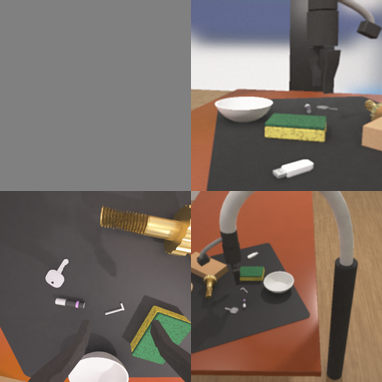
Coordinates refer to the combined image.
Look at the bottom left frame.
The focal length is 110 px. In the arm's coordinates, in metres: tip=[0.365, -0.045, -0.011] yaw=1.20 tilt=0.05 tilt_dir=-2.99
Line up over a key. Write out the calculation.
Key: pixel (57, 275)
Going straight down, the gripper lands at: (118, 299)
Error right in the picture ≈ -0.092 m
Error up in the picture ≈ 0.040 m
Picture right, in the arm's axes = (cos(yaw), sin(yaw)) = (cos(1.20), sin(1.20)) = (0.362, 0.932)
Picture up, in the arm's axes = (-sin(yaw), cos(yaw)) = (-0.932, 0.362)
Move = error right × picture right + error up × picture up = -0.092 × (0.362, 0.932) + 0.040 × (-0.932, 0.362) = (-0.071, -0.071) m
Target = tip + move = (0.365, -0.045) + (-0.071, -0.071) = (0.294, -0.116) m
Distance to move = √((-0.071)² + (-0.071)²) = 0.100 m
Lined up already (within 0.02 m)? 0.100 ≥ 0.02, so no
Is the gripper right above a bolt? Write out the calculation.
Bolt: pixel (163, 228)
Going straight down, the gripper lands at: (118, 299)
Error right in the picture ≈ 0.042 m
Error up in the picture ≈ 0.099 m
Picture right, in the arm's axes = (cos(yaw), sin(yaw)) = (cos(1.20), sin(1.20)) = (0.362, 0.932)
Picture up, in the arm's axes = (-sin(yaw), cos(yaw)) = (-0.932, 0.362)
Move = error right × picture right + error up × picture up = 0.042 × (0.362, 0.932) + 0.099 × (-0.932, 0.362) = (-0.077, 0.075) m
Target = tip + move = (0.365, -0.045) + (-0.077, 0.075) = (0.288, 0.030) m
Distance to move = √((-0.077)² + 0.075²) = 0.107 m
Lined up (within 0.02 m)? 0.107 ≥ 0.02, so no
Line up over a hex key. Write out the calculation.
Hex key: pixel (116, 310)
Going straight down, the gripper lands at: (118, 299)
Error right in the picture ≈ -0.003 m
Error up in the picture ≈ -0.019 m
Picture right, in the arm's axes = (cos(yaw), sin(yaw)) = (cos(1.20), sin(1.20)) = (0.362, 0.932)
Picture up, in the arm's axes = (-sin(yaw), cos(yaw)) = (-0.932, 0.362)
Move = error right × picture right + error up × picture up = -0.003 × (0.362, 0.932) + (-0.019) × (-0.932, 0.362) = (0.017, -0.010) m
Target = tip + move = (0.365, -0.045) + (0.017, -0.010) = (0.382, -0.055) m
Distance to move = √(0.017² + (-0.010)²) = 0.01972 m
Lined up already (within 0.02 m)? 0.01972 < 0.02, so yes
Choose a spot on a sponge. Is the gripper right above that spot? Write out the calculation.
Sponge: pixel (171, 325)
Going straight down, the gripper lands at: (118, 299)
Error right in the picture ≈ 0.078 m
Error up in the picture ≈ -0.030 m
Picture right, in the arm's axes = (cos(yaw), sin(yaw)) = (cos(1.20), sin(1.20)) = (0.362, 0.932)
Picture up, in the arm's axes = (-sin(yaw), cos(yaw)) = (-0.932, 0.362)
Move = error right × picture right + error up × picture up = 0.078 × (0.362, 0.932) + (-0.030) × (-0.932, 0.362) = (0.056, 0.062) m
Target = tip + move = (0.365, -0.045) + (0.056, 0.062) = (0.421, 0.017) m
Distance to move = √(0.056² + 0.062²) = 0.084 m
Lined up (within 0.02 m)? 0.084 ≥ 0.02, so no
